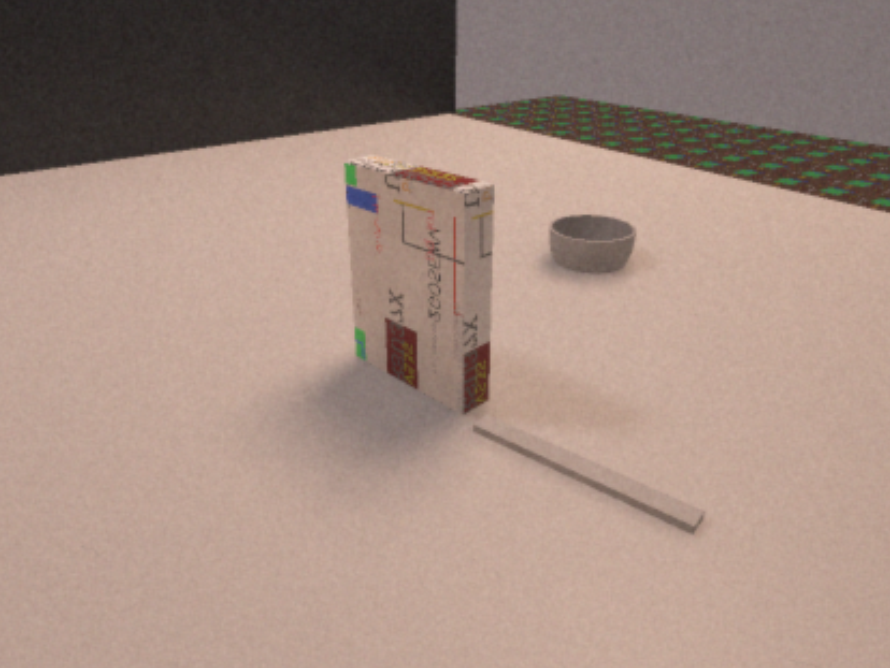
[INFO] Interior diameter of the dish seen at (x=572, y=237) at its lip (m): 0.053 meters
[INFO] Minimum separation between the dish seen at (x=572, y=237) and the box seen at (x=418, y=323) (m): 0.151 meters
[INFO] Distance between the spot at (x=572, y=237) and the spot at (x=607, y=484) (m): 0.260 meters
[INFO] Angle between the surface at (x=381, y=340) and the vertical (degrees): 0°
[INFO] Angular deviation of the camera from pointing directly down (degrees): 62°
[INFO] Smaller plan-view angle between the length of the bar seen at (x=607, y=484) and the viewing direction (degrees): 51°
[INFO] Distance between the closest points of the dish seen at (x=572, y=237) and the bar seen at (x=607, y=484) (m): 0.179 meters
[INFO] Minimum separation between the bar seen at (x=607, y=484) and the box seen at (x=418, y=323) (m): 0.010 meters
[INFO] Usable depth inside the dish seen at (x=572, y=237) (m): 0.021 meters
